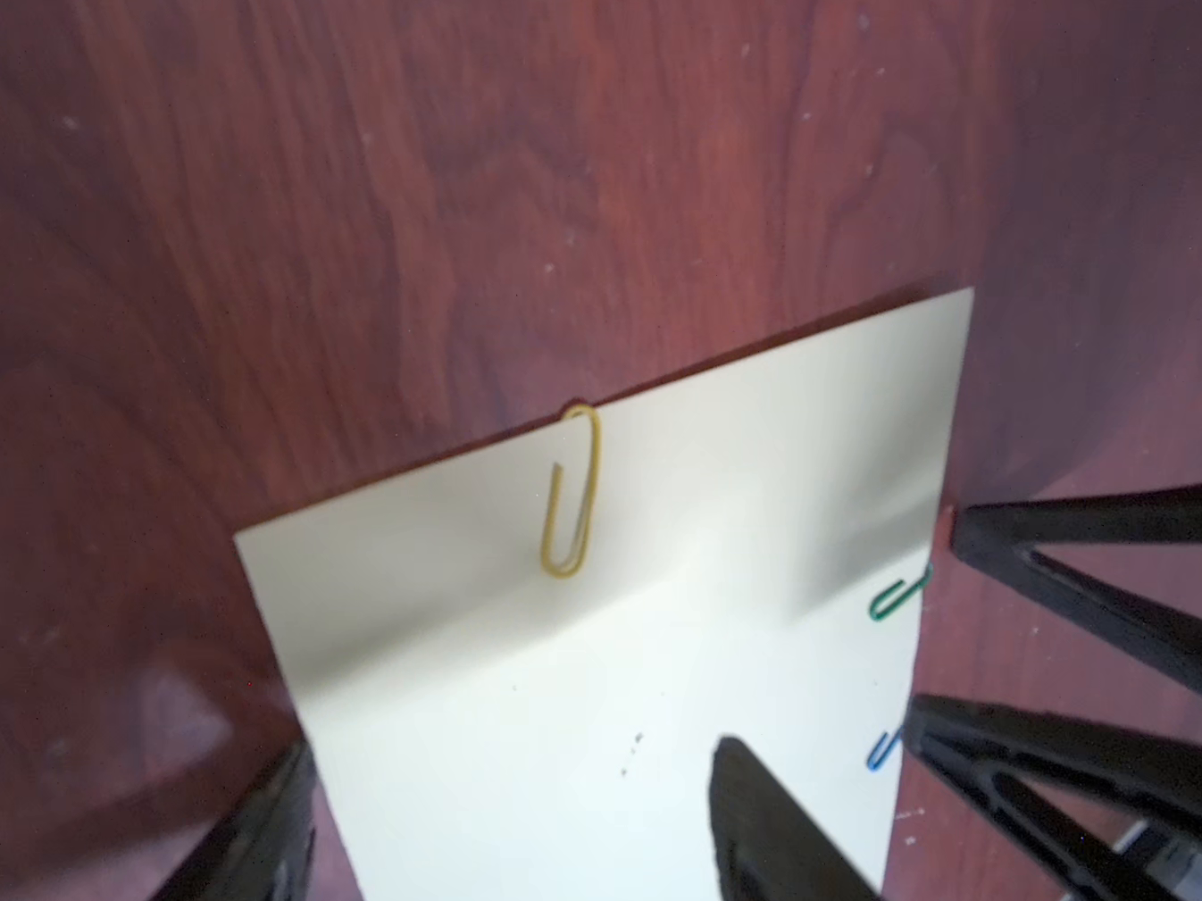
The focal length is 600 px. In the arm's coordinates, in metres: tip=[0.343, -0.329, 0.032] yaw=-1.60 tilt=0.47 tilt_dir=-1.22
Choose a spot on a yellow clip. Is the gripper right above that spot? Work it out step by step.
Yellow clip: at (567, 569)
Spot straight below the gripper: (481, 698)
Gap right in the picture ≈ 0.016 m
Gap up in the picture ≈ 0.020 m
Picture right, in the arm's axes = (cos(yaw), sin(yaw)) = (cos(-1.60), sin(-1.60)) = (-0.029, -1.000)
Picture up, in the arm's axes = (-sin(yaw), cos(yaw)) = (1.000, -0.029)
Move = gap right × picture right + gap up × picture up = 0.016 × (-0.029, -1.000) + 0.020 × (1.000, -0.029) = (0.020, -0.017) m
Target = tip + move = (0.343, -0.329) + (0.020, -0.017) = (0.363, -0.346) m
Distance to move = √(0.020² + (-0.017)²) = 0.026 m
Lined up (within 0.02 m)? 0.026 ≥ 0.02, so no
